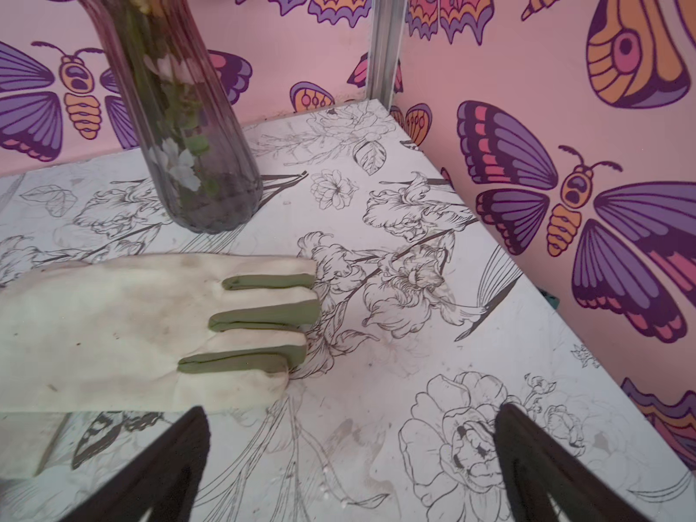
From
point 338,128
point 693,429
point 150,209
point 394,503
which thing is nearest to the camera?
point 394,503

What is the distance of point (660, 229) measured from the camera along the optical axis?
21.4 cm

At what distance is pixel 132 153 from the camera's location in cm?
37.5

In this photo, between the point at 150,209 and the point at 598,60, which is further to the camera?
the point at 150,209

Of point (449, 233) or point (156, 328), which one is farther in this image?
point (449, 233)

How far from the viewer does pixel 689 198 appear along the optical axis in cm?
19.4

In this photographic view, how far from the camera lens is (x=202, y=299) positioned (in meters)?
0.259

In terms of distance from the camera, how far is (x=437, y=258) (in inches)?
12.04

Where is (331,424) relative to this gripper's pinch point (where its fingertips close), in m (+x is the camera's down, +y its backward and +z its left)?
(0.065, -0.126, 0.014)

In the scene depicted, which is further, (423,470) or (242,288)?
(242,288)

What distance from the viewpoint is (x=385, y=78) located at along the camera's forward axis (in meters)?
0.468

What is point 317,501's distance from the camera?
198 mm

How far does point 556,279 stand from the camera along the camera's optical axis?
307 mm

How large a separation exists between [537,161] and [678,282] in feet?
0.460

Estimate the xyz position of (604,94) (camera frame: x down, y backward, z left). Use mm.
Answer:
(-118, -219, -195)

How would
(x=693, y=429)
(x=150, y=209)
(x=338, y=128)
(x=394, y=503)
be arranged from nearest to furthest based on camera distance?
1. (x=394, y=503)
2. (x=693, y=429)
3. (x=150, y=209)
4. (x=338, y=128)

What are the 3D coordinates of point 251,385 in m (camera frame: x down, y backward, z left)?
(0.086, -0.220, 0.071)

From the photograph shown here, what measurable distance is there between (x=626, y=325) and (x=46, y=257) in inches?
21.47

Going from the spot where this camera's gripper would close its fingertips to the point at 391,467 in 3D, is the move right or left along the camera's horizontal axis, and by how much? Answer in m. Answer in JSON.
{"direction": "right", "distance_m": 0.029}

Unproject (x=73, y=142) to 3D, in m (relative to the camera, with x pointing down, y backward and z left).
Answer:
(-0.143, -0.379, 0.355)

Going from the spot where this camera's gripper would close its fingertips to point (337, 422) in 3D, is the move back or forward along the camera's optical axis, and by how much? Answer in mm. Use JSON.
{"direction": "forward", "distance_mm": 126}

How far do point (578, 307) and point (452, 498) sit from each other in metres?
0.215

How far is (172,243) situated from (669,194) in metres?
0.420

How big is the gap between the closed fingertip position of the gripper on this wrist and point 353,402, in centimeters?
14.4

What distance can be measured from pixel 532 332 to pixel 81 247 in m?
0.441

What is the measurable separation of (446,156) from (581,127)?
179mm

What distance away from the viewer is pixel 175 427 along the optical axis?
83 mm
